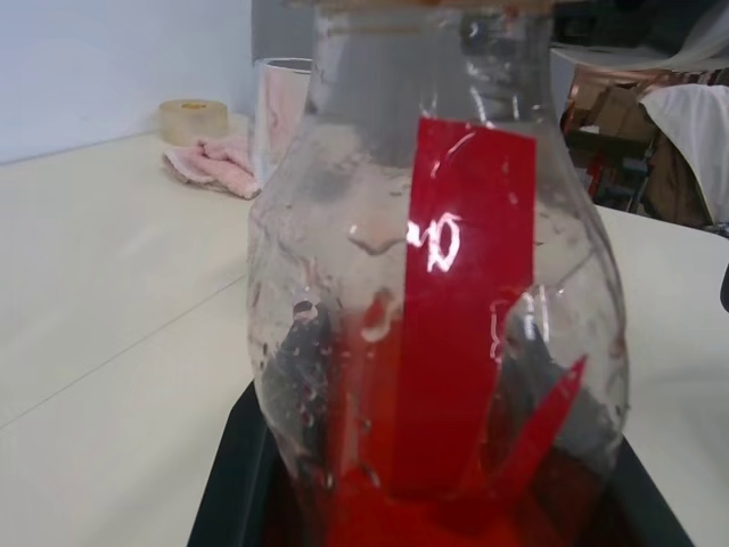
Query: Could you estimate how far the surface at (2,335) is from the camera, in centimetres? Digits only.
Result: 29.2
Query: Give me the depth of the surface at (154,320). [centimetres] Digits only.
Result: 31.7
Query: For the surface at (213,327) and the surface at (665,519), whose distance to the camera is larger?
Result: surface at (213,327)
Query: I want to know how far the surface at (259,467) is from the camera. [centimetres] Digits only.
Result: 6.2
